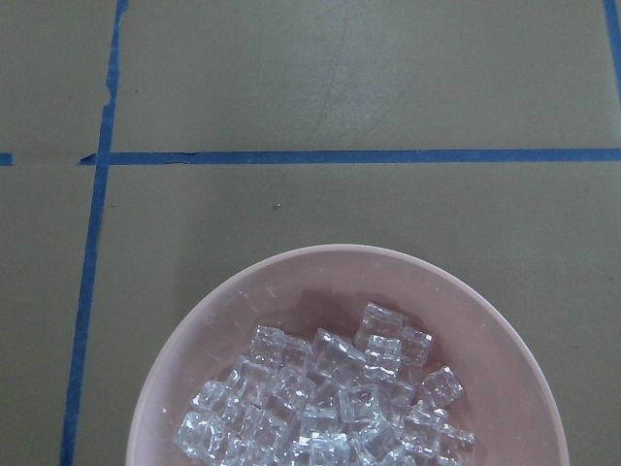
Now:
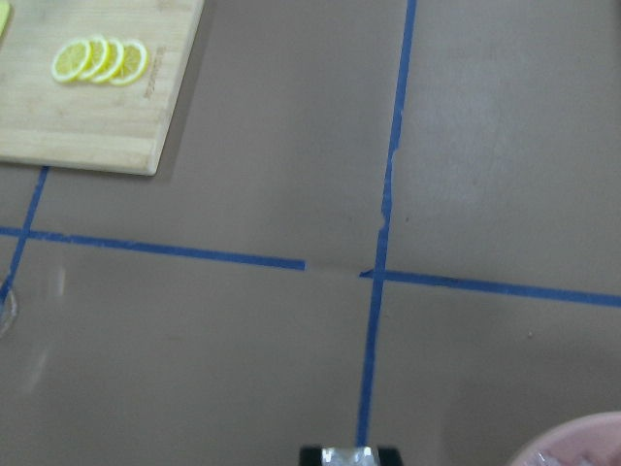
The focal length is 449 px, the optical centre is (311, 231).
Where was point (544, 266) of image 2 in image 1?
[291, 128]
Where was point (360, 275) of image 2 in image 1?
[80, 161]
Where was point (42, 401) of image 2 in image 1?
out of view
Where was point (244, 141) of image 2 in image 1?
out of view
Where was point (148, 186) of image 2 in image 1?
out of view
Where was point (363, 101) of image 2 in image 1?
out of view
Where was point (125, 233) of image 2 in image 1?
out of view
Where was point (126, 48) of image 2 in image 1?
out of view
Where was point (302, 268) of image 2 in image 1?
[8, 162]
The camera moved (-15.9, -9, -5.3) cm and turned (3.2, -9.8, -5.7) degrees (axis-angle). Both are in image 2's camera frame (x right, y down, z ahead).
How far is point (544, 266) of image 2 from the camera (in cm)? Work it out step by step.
Same point in image 1: (291, 128)
Lens distortion: small
With the camera's turn undone = (291, 128) rotated by (-3.2, 9.8, 5.7) degrees = (377, 156)
Disparity in x = 377 - 544 = -167 px
Pixels from centre = 377 - 311 = 66 px
Depth = (focal length * move right - pixels from centre * move ahead) / disparity = (449 * (-15.9) - 66 * (-5.3)) / (-167) = (-7139.1 - (-349.8)) / (-167) = -6789.3 / (-167) = 40.7 cm
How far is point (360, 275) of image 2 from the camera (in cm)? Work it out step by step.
Same point in image 1: (80, 161)
Lens distortion: small
With the camera's turn undone = (80, 161) rotated by (-3.2, 9.8, 5.7) degrees = (177, 173)
Disparity in x = 177 - 360 = -183 px
Pixels from centre = 177 - 311 = -134 px
Depth = (focal length * move right - pixels from centre * move ahead) / disparity = (449 * (-15.9) - (-134) * (-5.3)) / (-183) = (-7139.1 - 710.2) / (-183) = -7849.3 / (-183) = 42.9 cm
